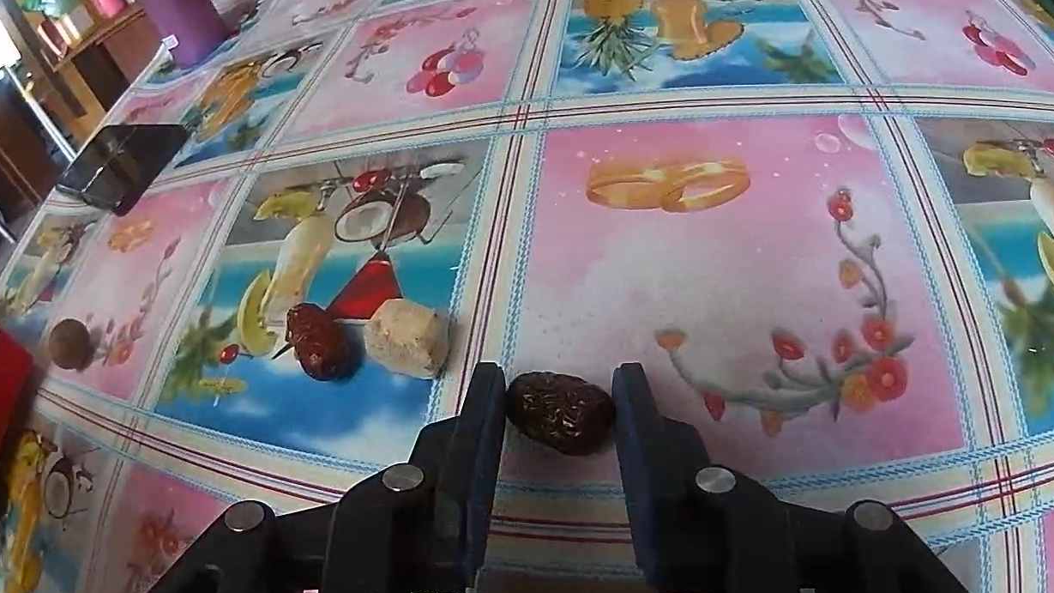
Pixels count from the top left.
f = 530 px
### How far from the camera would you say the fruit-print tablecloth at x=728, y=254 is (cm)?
Approximately 14.9 centimeters.

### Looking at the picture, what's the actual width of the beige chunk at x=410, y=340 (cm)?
Something like 2.4 centimeters.

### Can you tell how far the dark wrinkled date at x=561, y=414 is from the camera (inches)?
Estimated at 4.6 inches.

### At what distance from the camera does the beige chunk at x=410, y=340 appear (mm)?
The camera is 134 millimeters from the beige chunk at x=410, y=340.

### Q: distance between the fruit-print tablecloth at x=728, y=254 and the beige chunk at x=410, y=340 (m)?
I'd say 0.093 meters.

